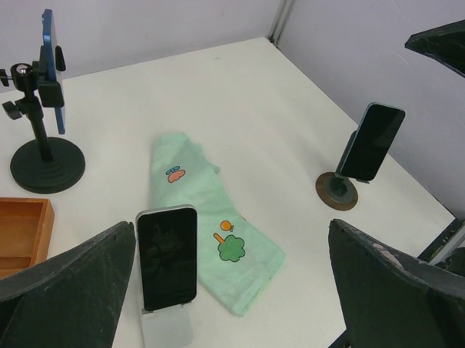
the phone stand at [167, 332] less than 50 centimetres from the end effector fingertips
yep
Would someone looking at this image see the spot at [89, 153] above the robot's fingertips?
yep
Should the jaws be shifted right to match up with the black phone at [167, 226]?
nope
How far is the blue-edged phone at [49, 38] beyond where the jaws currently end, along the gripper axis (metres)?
0.271
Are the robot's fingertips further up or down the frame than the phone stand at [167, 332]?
up
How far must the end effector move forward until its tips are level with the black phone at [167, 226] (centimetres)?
12.6
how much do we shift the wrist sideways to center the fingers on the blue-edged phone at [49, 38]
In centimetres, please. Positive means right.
-19.8
